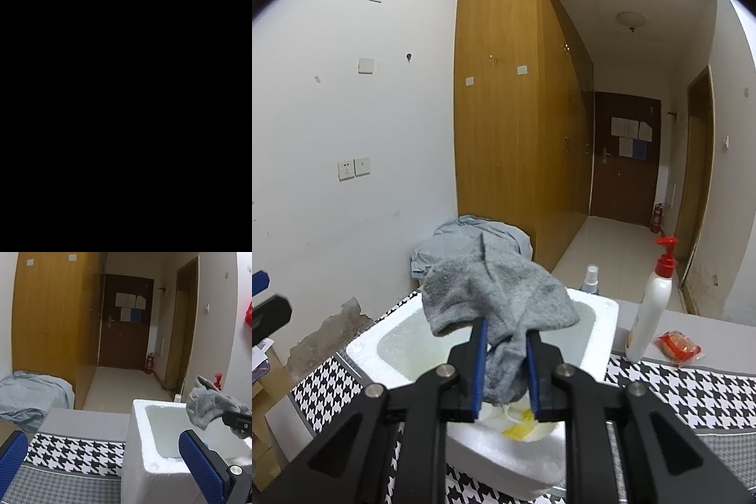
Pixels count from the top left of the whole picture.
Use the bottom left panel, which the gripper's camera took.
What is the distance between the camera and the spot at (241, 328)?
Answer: 1.29m or so.
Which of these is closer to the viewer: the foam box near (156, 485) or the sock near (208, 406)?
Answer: The foam box is in front.
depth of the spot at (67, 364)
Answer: That's 1.40m.
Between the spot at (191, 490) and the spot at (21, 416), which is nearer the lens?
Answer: The spot at (191, 490) sits closer.
